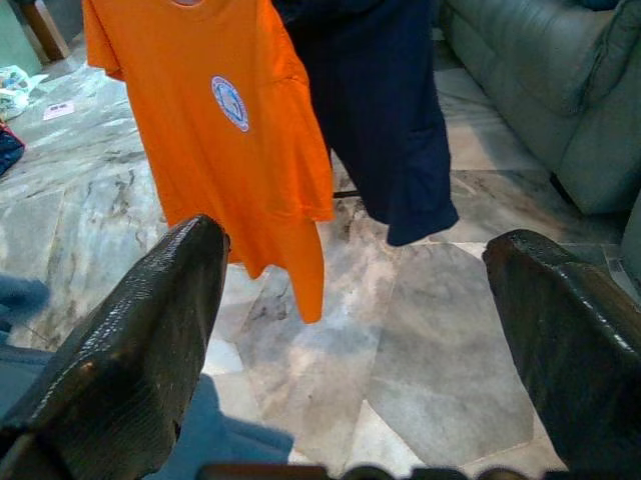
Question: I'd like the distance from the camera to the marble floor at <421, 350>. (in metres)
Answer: 0.790 metres

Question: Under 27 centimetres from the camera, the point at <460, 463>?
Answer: no

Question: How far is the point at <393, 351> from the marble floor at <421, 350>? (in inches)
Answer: 2.1 inches

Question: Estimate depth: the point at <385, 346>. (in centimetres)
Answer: 80.2 centimetres

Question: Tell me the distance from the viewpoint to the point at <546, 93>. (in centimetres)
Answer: 93.3 centimetres

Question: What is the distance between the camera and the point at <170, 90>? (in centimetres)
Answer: 51.7 centimetres

